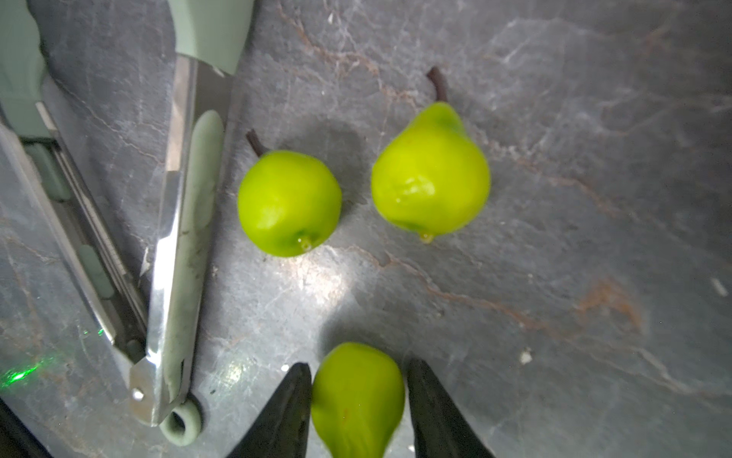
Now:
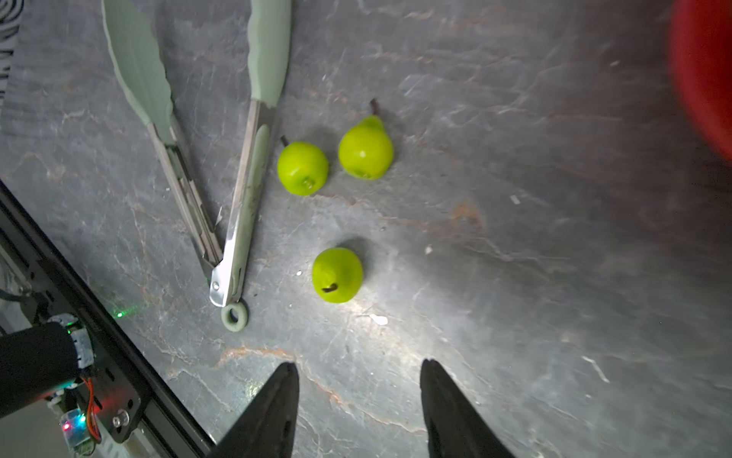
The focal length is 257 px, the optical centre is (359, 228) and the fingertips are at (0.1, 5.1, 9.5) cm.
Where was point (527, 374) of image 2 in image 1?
out of view
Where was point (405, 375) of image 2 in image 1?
out of view
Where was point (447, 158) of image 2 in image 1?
[582, 195]
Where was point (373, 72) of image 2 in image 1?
[436, 10]
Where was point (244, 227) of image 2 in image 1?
[182, 300]
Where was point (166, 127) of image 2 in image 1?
[29, 104]
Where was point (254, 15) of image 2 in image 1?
out of view
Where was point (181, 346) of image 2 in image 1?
[102, 447]
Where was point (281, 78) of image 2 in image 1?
[245, 16]
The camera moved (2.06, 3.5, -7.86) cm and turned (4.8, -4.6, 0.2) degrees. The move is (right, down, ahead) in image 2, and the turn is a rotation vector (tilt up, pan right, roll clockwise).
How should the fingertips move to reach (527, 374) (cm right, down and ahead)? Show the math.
Match in image 1: out of view, so can't triangulate
Depth ≈ 14.4 cm
Right of the camera ≈ 9.4 cm
Down from the camera ≈ 7.7 cm
Offset = (right, down, depth) - fingertips = (9.4, 7.7, 14.4) - (0.1, 5.1, 9.5) = (9.3, 2.6, 4.9) cm
Between the fingers? no
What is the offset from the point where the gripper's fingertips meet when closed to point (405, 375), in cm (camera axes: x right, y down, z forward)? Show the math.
Match in image 1: out of view, so can't triangulate
Depth ≈ 16.7 cm
Right of the camera ≈ 3.0 cm
Down from the camera ≈ 8.9 cm
Offset = (right, down, depth) - fingertips = (3.0, 8.9, 16.7) - (0.1, 5.1, 9.5) = (2.9, 3.8, 7.2) cm
Between the fingers? no
